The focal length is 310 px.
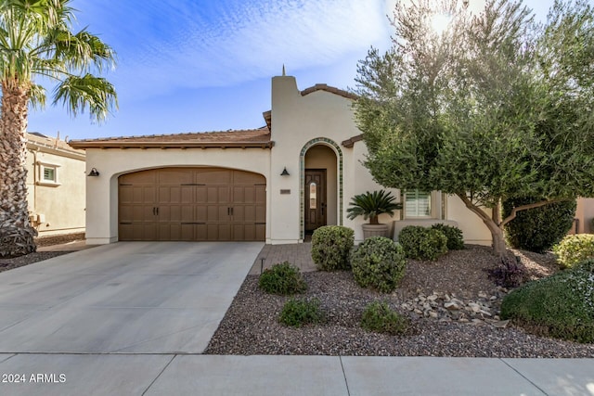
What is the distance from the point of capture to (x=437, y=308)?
5.04 meters

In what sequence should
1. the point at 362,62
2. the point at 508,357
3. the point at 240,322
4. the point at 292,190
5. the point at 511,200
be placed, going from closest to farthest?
the point at 508,357
the point at 240,322
the point at 362,62
the point at 511,200
the point at 292,190

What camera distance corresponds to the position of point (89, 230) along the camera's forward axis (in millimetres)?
10805

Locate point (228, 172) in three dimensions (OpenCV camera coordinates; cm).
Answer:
(-250, -95, 1120)

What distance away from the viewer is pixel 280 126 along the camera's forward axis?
34.8 feet

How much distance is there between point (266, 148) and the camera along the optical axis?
35.2 feet

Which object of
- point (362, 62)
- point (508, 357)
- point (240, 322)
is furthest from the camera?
point (362, 62)

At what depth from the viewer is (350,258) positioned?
238 inches

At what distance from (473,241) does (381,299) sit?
630 centimetres

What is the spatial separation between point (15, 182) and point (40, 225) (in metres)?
5.48

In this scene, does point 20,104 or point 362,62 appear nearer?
point 362,62

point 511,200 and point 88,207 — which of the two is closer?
point 511,200

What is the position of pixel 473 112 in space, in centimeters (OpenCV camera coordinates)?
(311, -150, 538)

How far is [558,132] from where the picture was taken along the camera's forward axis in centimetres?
530

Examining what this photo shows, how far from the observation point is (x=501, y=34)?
5.69 m

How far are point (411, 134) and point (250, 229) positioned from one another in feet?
22.8

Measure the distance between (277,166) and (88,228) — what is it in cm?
701

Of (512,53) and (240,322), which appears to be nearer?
(240,322)

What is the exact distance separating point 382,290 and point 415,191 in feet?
17.9

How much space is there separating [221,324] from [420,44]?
6.34 meters

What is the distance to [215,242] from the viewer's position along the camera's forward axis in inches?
432

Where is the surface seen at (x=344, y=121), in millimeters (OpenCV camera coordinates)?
(1657, -2638, 10602)

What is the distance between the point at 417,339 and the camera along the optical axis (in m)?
3.74
